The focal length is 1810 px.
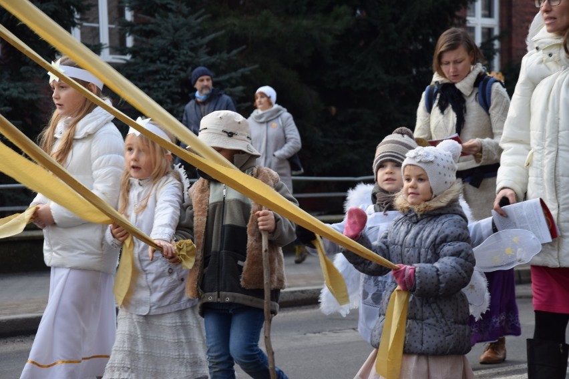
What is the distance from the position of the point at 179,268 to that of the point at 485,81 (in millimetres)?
3531

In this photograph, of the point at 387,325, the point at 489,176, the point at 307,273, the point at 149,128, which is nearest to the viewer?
the point at 387,325

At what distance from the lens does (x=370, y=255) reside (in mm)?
8070

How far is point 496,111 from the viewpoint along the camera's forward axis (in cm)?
1226

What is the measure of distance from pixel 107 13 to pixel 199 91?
8.94m

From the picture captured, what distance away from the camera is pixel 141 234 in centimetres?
902

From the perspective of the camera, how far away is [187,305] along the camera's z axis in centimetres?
975

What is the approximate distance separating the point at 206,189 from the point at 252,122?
517 inches

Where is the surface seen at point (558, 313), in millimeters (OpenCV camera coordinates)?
(1366, 620, 9031)

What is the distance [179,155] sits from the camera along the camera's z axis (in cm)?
711

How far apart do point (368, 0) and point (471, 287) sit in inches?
916

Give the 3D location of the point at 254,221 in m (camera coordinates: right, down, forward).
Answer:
(-0.15, 0.16, 9.40)

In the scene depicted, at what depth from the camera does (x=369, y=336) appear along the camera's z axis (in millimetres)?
9789

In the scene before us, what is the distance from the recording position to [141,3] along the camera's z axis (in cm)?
2669

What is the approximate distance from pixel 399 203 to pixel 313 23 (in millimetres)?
20019

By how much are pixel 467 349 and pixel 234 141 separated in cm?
199

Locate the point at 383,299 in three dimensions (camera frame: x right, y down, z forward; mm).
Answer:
(479, 534, 8812)

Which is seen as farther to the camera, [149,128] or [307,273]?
[307,273]

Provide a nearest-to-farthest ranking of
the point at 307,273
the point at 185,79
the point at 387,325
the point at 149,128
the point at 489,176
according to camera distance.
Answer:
the point at 387,325
the point at 149,128
the point at 489,176
the point at 307,273
the point at 185,79

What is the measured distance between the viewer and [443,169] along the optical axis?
8.61 m

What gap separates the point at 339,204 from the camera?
108 feet

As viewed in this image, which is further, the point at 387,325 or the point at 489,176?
the point at 489,176

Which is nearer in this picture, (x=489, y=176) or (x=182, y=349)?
(x=182, y=349)
